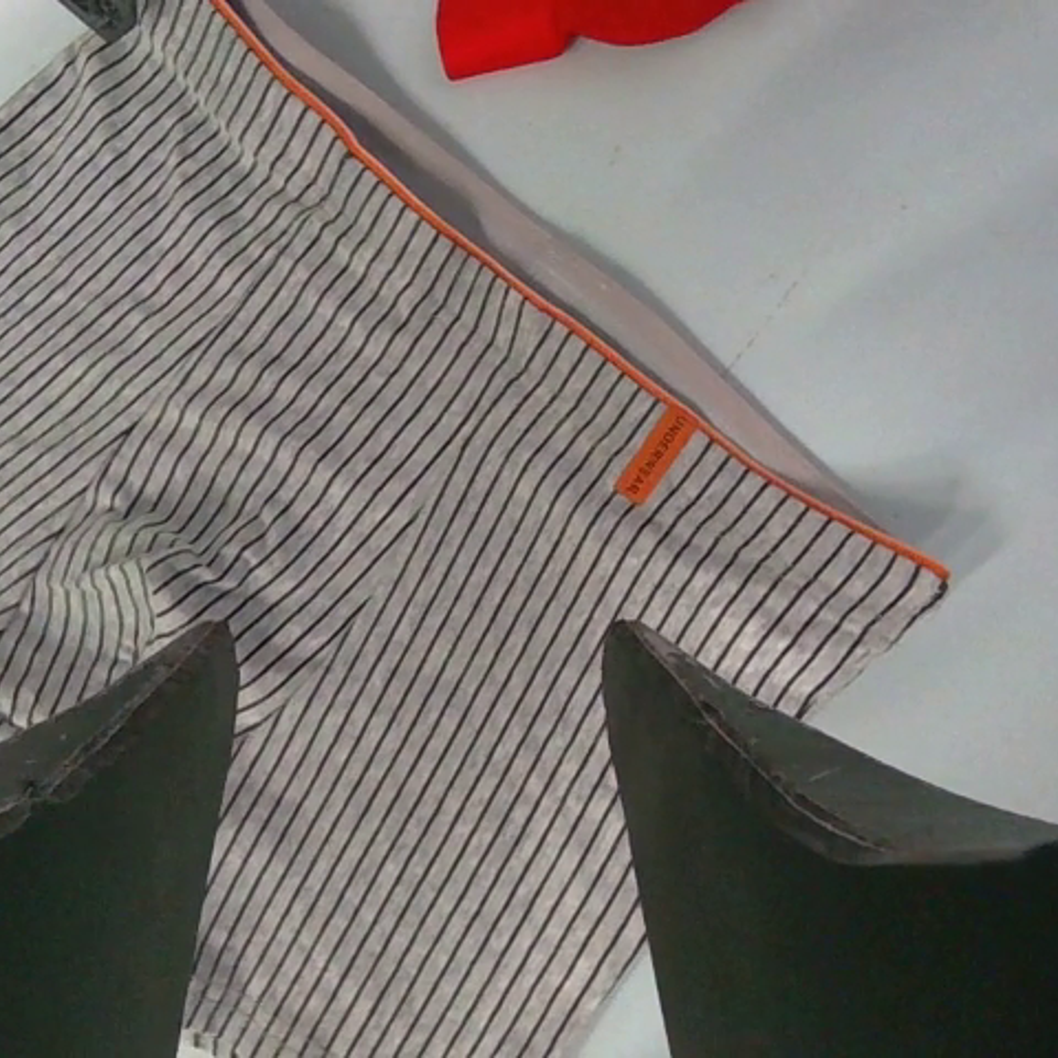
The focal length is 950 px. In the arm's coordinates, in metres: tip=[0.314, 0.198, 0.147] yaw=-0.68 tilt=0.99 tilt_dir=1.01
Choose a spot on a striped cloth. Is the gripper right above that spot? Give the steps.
Striped cloth: pixel (150, 395)
Where the gripper would land: (500, 634)
Gap right in the picture ≈ -0.112 m
Gap up in the picture ≈ 0.075 m
Picture right, in the arm's axes = (cos(yaw), sin(yaw)) = (cos(-0.68), sin(-0.68)) = (0.778, -0.629)
Picture up, in the arm's axes = (-sin(yaw), cos(yaw)) = (0.629, 0.778)
Move = gap right * picture right + gap up * picture up = -0.112 * (0.778, -0.629) + 0.075 * (0.629, 0.778) = (-0.040, 0.129) m
Goal = tip + move = (0.314, 0.198) + (-0.040, 0.129) = (0.274, 0.327) m
Distance to move = sqrt((-0.040)^2 + 0.129^2) = 0.135 m
Lined up (within 0.02 m)? 0.135 >= 0.02, so no
